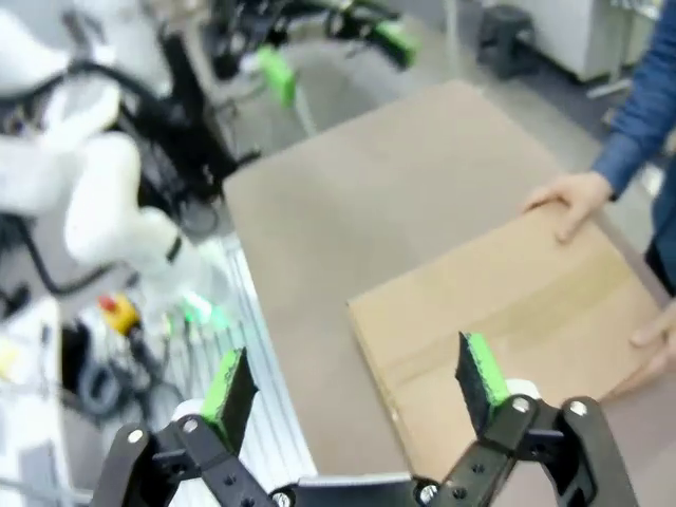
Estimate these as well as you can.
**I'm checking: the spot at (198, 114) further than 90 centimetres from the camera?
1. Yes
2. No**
1

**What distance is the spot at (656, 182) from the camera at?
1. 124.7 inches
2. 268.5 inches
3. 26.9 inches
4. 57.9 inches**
4

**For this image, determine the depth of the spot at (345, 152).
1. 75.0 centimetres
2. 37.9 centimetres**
1

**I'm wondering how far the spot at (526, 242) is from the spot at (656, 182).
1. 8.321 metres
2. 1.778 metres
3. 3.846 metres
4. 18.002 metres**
2

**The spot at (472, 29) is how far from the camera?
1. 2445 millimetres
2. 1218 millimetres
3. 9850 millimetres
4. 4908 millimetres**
1

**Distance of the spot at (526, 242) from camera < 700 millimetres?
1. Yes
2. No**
1

